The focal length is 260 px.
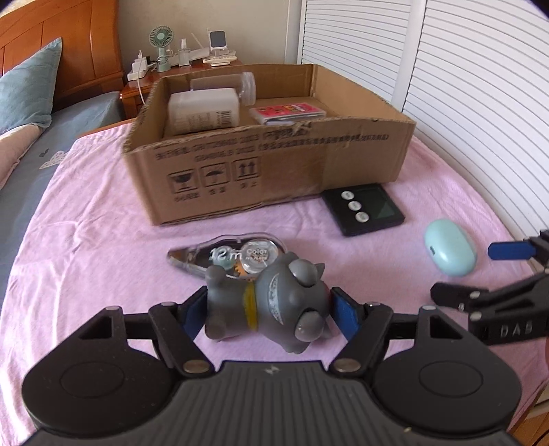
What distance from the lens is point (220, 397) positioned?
0.156ft

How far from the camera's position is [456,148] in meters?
0.434

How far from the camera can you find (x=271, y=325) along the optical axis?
0.383 ft

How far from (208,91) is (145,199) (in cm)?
18.2

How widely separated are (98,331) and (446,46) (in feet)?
2.235

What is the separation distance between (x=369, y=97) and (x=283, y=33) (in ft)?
3.689

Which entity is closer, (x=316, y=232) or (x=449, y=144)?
(x=316, y=232)

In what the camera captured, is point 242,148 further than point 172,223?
No

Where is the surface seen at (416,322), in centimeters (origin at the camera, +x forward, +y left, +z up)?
(8.2, -5.5, -3.5)

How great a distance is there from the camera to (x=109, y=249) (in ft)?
0.615

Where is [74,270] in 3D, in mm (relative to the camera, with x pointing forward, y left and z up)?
(170, 170, -35)

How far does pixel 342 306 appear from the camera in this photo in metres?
0.118

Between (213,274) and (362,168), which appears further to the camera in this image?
(362,168)

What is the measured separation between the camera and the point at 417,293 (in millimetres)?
169

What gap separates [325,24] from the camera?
0.784 m

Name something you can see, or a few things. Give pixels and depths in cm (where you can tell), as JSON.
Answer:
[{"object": "white bottle", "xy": [202, 109], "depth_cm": 26.3}, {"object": "clear correction tape", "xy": [233, 256]}, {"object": "card pack", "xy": [288, 112], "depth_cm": 30.1}, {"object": "cardboard box", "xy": [268, 171], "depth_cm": 19.5}, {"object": "clear jar", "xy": [240, 85]}, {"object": "small fan", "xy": [161, 45], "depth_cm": 75.3}]

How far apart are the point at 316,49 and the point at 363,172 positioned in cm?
103.2

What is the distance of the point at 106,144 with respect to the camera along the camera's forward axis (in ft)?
1.005
